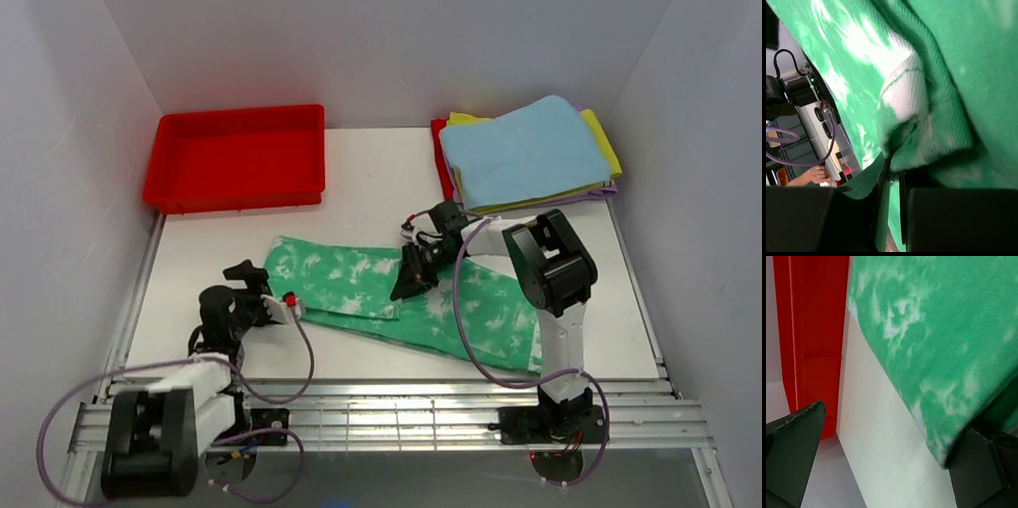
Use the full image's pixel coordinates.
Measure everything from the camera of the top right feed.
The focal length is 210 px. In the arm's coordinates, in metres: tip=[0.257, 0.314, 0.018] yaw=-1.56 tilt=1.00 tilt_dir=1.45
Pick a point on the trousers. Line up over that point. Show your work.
Trousers: pixel (989, 78)
Spot straight below the gripper: (897, 152)
Gap right in the image: about 0.053 m
Gap up in the image: about 0.086 m
Image right, in the arm's axes = (cos(yaw), sin(yaw)) = (cos(-1.56), sin(-1.56)) = (0.011, -1.000)
Image up, in the arm's axes = (-sin(yaw), cos(yaw)) = (1.000, 0.011)
Move = gap right * image right + gap up * image up = 0.053 * (0.011, -1.000) + 0.086 * (1.000, 0.011) = (0.087, -0.052) m
Target = tip + move = (0.257, 0.314) + (0.087, -0.052) = (0.344, 0.262) m
Length of the move = sqrt(0.087^2 + (-0.052)^2) = 0.101 m
Already lined up (within 0.02 m)? 0.101 >= 0.02, so no
